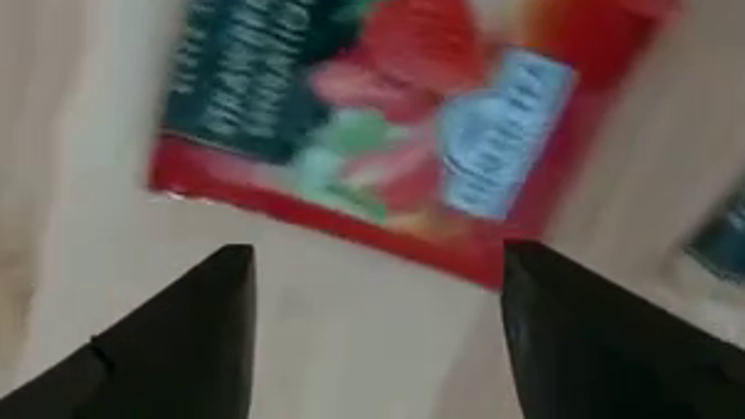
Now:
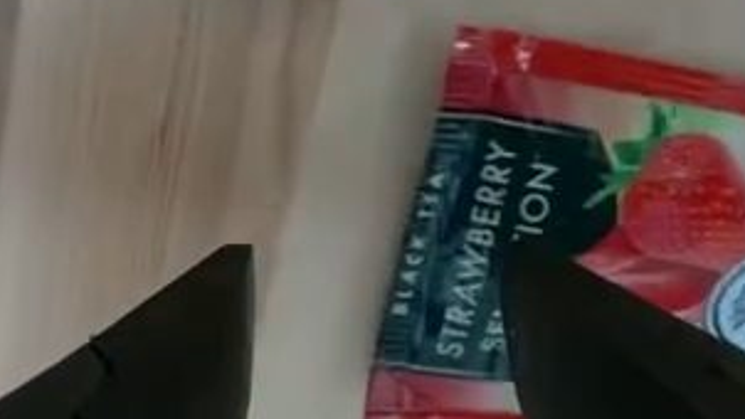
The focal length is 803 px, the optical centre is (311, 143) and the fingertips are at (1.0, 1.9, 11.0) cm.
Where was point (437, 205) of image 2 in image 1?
[214, 3]
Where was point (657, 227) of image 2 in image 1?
[395, 50]
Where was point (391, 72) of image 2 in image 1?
out of view
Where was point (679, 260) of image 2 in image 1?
[412, 81]
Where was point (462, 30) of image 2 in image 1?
out of view
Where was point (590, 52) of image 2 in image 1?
out of view
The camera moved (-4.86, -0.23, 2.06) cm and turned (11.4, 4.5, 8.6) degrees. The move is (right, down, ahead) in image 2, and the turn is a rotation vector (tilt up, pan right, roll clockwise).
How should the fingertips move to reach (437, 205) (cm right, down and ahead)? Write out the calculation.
Same point in image 1: (214, 3)
Lens distortion: small
Corrected for the turn = (214, 3) rotated by (-11.4, -4.5, -8.6) degrees = (143, 184)
Parallax in x = 143 - 437 = -294 px
Pixels from centre = 143 - 311 = -168 px
Depth = (focal length * move right - pixels from centre * move ahead) / parallax = (803 * (-4.86) - (-168) * 2.06) / (-294) = (-3902.58 - (-346.08)) / (-294) = -3556.5 / (-294) = 12.1 cm
Right of the camera = (x - centre x) * depth / focal length = (437 - 311) * 12.1 / 803 = 1.9 cm
Down from the camera = (y - centre y) * depth / focal length = (205 - 143) * 12.1 / 803 = 0.9 cm
From the fingertips = (right, down, depth) - fingertips = (1.9, 0.9, 12.1) - (1.0, 1.9, 11.0) = (0.9, -1.0, 1.1) cm
If I closed now, would that point be between the fingertips? maybe
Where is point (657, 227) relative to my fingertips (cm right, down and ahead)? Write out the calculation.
Same point in image 1: (395, 50)
Lens distortion: small
Corrected for the turn = (395, 50) rotated by (-11.4, -4.5, -8.6) degrees = (329, 203)
Parallax in x = 329 - 657 = -328 px
Pixels from centre = 329 - 311 = 18 px
Depth = (focal length * move right - pixels from centre * move ahead) / parallax = (803 * (-4.86) - 18 * 2.06) / (-328) = (-3902.58 - 37.08) / (-328) = -3939.66 / (-328) = 12.0 cm
Right of the camera = (x - centre x) * depth / focal length = (657 - 311) * 12.0 / 803 = 5.2 cm
Down from the camera = (y - centre y) * depth / focal length = (227 - 143) * 12.0 / 803 = 1.3 cm
From the fingertips = (right, down, depth) - fingertips = (5.2, 1.3, 12.0) - (1.0, 1.9, 11.0) = (4.2, -0.6, 1.0) cm
If I closed now, would that point be between the fingertips? maybe
